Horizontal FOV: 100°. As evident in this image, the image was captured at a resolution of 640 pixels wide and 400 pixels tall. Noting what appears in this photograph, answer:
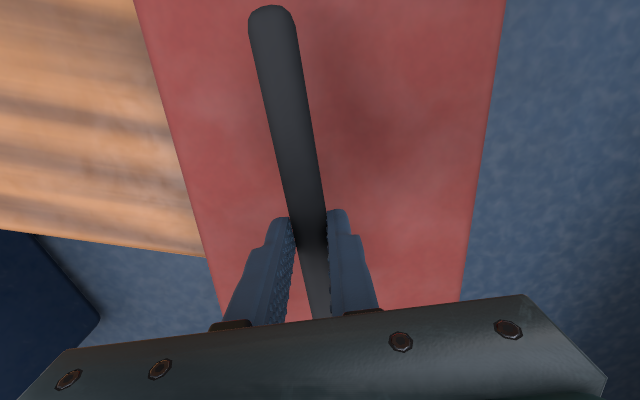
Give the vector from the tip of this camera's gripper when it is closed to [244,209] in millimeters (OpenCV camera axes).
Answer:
(-52, -9, 54)

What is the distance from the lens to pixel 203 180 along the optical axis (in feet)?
0.644

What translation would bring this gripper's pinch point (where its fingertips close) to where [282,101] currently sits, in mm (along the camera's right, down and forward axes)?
(-11, -58, -35)

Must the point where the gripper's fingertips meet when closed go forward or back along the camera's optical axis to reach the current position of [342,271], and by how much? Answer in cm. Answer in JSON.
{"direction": "back", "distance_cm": 5.5}

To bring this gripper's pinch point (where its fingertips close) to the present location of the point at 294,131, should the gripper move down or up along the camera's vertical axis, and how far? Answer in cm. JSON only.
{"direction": "up", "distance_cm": 4.7}

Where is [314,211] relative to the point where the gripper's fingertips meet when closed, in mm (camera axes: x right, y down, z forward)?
(2, -10, -14)

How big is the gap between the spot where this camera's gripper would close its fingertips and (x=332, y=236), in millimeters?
32

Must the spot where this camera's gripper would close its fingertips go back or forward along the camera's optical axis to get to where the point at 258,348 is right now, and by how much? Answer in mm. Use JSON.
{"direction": "back", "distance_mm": 94}

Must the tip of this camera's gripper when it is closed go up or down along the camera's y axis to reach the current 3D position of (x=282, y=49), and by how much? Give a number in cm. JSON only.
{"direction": "up", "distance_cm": 7.7}

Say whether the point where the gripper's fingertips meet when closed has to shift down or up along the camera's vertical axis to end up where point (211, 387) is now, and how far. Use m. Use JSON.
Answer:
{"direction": "down", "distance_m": 0.020}

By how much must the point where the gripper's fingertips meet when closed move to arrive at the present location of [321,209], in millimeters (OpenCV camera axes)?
(6, -11, -12)

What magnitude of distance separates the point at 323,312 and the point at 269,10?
15.4 centimetres

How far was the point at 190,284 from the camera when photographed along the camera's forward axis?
3.977 ft

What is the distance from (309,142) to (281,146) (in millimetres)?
13

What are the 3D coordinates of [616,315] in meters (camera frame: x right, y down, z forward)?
(1.400, 0.545, 1.285)

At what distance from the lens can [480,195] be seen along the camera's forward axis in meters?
1.048

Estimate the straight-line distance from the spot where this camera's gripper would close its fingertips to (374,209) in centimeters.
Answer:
7.1

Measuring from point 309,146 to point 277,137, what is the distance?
1.5 centimetres

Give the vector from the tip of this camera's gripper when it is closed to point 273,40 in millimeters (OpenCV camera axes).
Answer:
(-13, -79, -44)

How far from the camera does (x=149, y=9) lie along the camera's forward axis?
156mm
